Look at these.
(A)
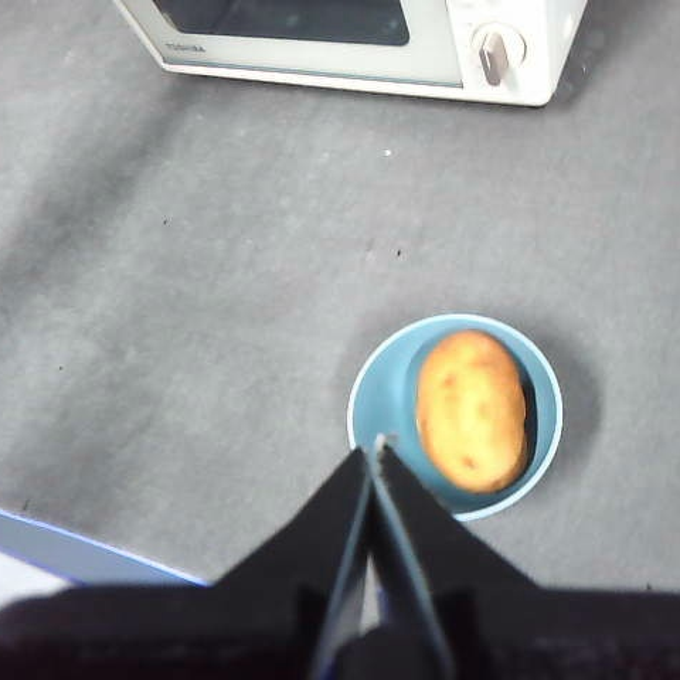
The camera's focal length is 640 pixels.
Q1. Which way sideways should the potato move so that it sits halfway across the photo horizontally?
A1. left

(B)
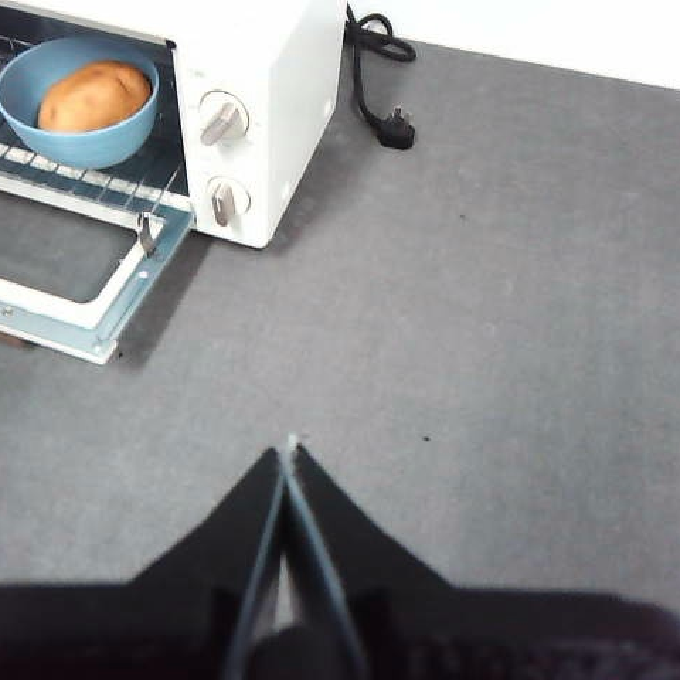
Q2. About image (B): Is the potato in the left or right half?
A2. left

